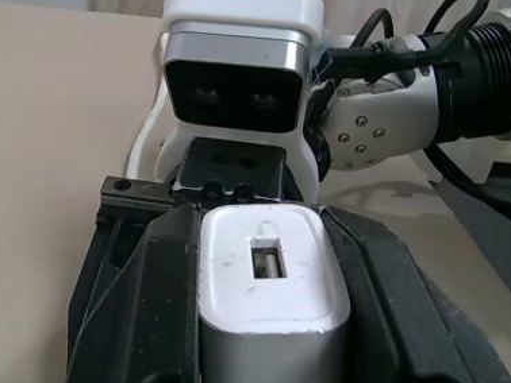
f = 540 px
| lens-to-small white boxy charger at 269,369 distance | 7.3 cm |
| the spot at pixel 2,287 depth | 21.3 cm |
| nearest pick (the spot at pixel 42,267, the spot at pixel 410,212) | the spot at pixel 42,267 |
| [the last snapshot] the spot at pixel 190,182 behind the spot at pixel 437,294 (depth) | 10.9 cm |
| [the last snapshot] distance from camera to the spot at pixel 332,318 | 7.3 cm |
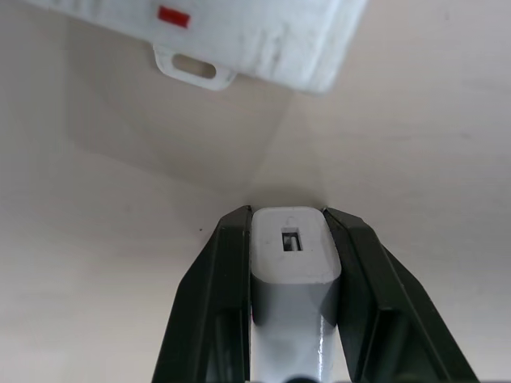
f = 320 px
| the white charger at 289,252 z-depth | 7.9 cm |
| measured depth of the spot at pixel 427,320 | 6.2 cm |
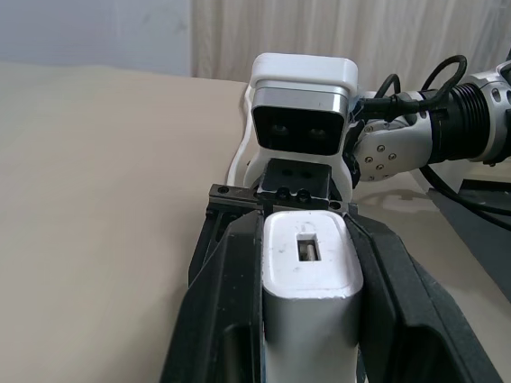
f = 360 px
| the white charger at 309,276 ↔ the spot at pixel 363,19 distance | 148.8 cm |
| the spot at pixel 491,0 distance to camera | 131.8 cm |
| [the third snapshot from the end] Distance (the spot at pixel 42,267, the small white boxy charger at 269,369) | 18.2 cm |
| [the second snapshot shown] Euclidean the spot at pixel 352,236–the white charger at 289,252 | 1.6 cm |
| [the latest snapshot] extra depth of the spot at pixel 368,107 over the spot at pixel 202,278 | 10.3 cm |
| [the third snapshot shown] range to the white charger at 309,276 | 7.6 cm |
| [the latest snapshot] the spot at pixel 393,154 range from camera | 26.2 cm |
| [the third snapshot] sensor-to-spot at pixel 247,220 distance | 9.5 cm |
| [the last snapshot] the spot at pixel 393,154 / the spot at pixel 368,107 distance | 10.0 cm |
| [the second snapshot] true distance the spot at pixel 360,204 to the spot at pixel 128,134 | 7.9 cm |
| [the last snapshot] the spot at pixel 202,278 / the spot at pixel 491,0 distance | 171.5 cm |
